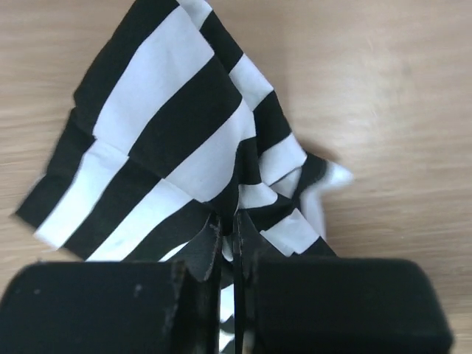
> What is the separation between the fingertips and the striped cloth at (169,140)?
Close to 2.0in.
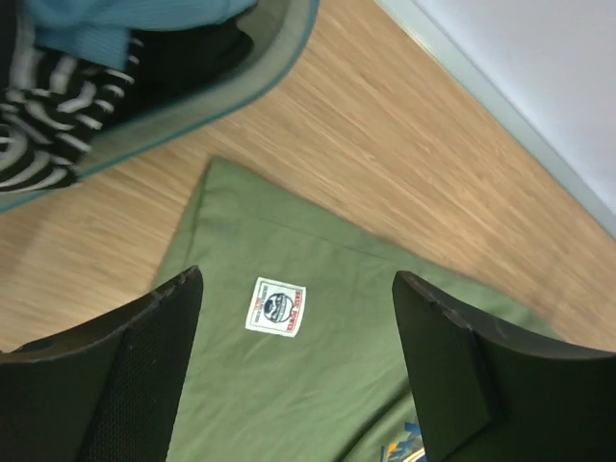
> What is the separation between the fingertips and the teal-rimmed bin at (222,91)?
Close to 3.8in.
